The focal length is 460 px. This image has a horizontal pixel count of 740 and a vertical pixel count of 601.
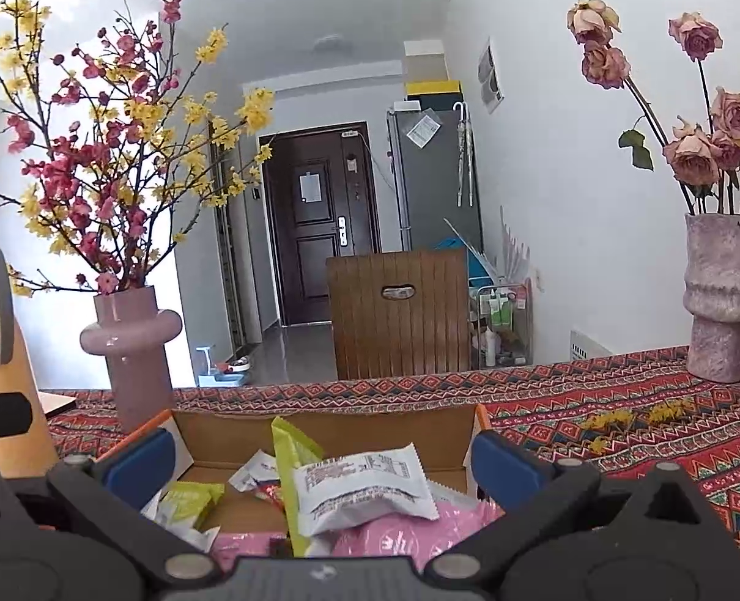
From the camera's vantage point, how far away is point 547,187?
5.456 feet

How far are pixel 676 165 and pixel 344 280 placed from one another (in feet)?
3.145

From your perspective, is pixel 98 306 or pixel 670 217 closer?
pixel 98 306

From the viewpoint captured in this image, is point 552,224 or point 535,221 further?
point 535,221

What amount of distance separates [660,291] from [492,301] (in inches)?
43.38

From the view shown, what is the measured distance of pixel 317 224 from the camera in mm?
4821

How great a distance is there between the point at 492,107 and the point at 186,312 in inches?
88.41

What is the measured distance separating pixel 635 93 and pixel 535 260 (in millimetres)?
1461

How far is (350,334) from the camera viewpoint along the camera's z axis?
1.257 meters

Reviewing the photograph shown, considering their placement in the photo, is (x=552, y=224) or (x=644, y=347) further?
(x=552, y=224)

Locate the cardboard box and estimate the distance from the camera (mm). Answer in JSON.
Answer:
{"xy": [324, 423], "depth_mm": 424}

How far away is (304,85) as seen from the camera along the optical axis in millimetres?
4161

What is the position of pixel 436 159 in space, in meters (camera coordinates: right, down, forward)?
(0.469, -0.962, 3.002)

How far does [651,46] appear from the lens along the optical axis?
0.744 meters

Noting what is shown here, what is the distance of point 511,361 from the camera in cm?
213.2

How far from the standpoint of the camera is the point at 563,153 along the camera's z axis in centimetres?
142.0

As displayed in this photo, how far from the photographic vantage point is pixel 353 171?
4.720 metres

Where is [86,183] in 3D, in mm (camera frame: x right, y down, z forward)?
(-325, -143, 444)
